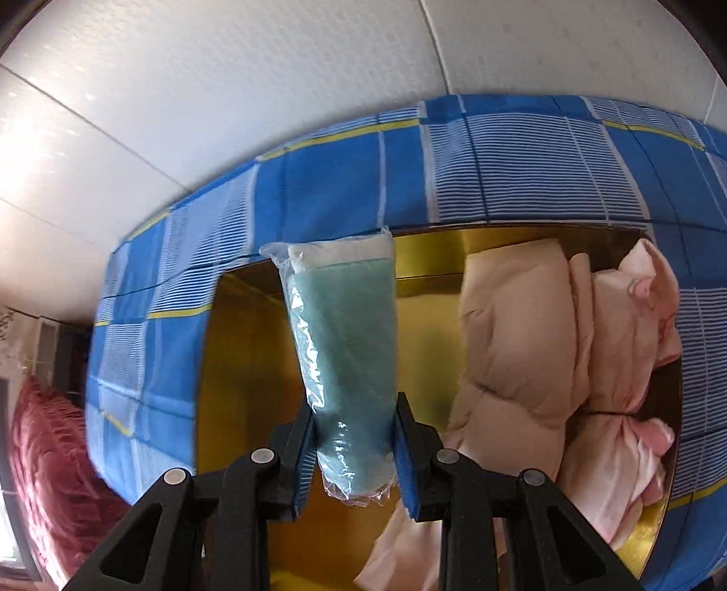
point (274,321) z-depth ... 22.0 cm.
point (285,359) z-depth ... 21.2 cm.
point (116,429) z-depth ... 26.7 cm.
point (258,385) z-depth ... 20.1 cm.
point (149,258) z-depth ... 33.5 cm.
